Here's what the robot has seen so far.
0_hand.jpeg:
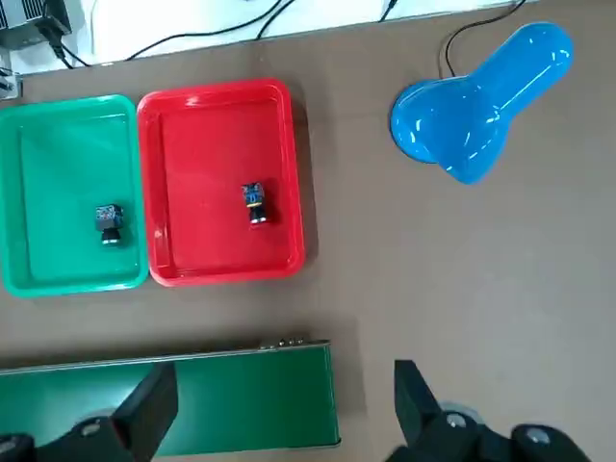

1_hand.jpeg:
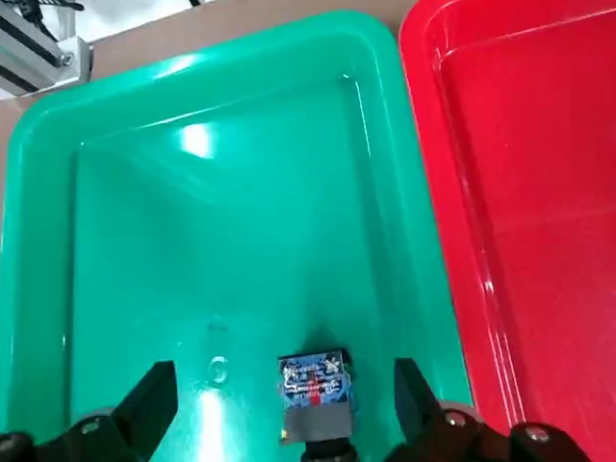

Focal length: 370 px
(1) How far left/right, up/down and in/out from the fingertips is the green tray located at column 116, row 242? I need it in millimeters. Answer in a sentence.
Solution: The green tray located at column 116, row 242 is 123 mm left, 37 mm up and 101 mm forward.
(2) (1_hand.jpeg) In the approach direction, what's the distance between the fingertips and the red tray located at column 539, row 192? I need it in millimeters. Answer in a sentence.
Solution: It's 53 mm.
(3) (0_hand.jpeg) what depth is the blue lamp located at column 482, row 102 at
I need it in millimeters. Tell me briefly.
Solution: Somewhere near 319 mm.
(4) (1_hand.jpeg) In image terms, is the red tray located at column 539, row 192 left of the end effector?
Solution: No
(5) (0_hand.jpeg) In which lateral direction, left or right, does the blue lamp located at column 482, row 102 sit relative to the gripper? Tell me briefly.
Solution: Right, I think.
